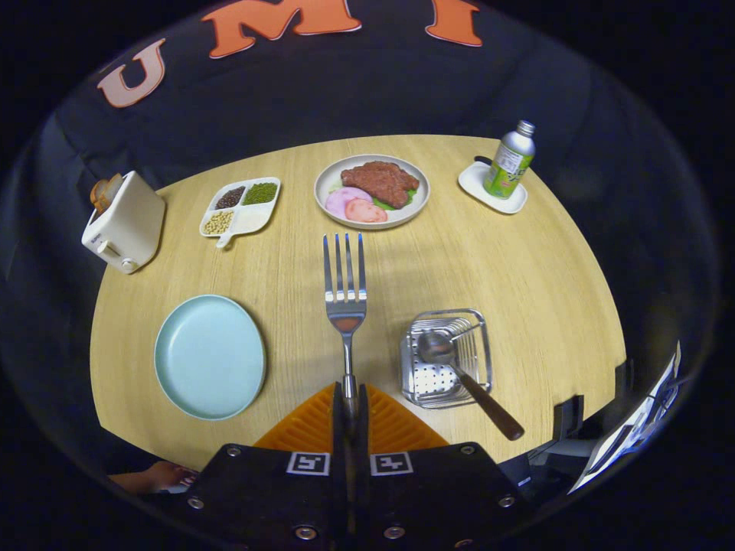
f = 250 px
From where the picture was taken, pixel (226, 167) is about 545mm away.
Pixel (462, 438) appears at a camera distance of 238mm.
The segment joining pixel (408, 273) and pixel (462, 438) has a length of 277mm.
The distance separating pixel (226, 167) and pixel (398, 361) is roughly 676mm.
